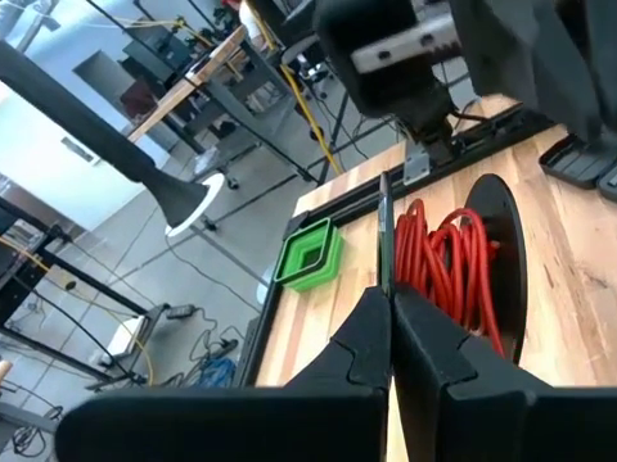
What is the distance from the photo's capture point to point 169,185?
2139mm

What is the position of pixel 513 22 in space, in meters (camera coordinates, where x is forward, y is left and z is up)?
(0.136, -0.070, 0.072)

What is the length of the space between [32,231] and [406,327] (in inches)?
118.39

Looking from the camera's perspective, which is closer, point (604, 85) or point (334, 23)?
point (604, 85)

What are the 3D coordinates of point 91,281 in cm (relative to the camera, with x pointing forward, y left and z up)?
(297.6, 145.9, -34.6)

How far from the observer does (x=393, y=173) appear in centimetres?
78.6

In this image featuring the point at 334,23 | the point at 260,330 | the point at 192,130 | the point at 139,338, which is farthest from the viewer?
the point at 192,130

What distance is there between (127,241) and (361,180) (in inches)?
192.41

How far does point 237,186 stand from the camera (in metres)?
4.516

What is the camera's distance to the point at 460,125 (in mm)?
735

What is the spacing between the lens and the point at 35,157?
529.9 cm

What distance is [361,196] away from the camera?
82.5cm

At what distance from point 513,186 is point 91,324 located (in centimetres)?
393.8

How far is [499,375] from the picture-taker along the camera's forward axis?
5.9cm

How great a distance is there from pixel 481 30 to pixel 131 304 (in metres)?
3.438

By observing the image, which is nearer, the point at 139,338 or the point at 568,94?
the point at 568,94

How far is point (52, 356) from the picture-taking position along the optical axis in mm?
2894
